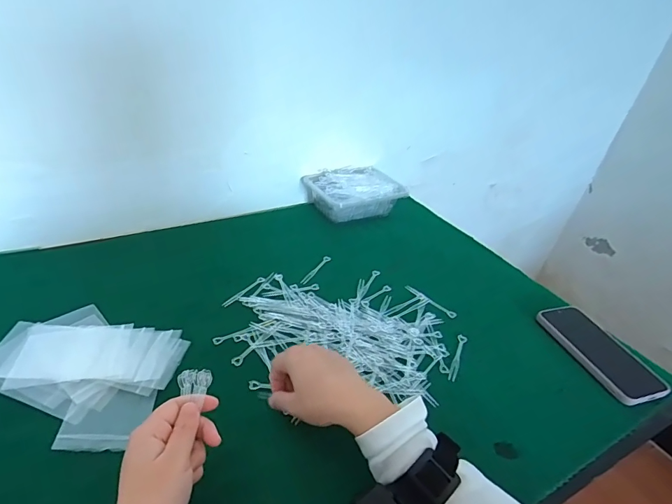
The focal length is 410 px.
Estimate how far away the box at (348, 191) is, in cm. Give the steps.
Edges: (309, 201), (404, 186)
True size ≈ 19.2 cm
Size in pixels = sqrt((404 - 309)^2 + (201 - 186)^2) = 96 px
Distance = focal length * true size / size in pixels = 410 * 19.2 / 96 = 82.0 cm
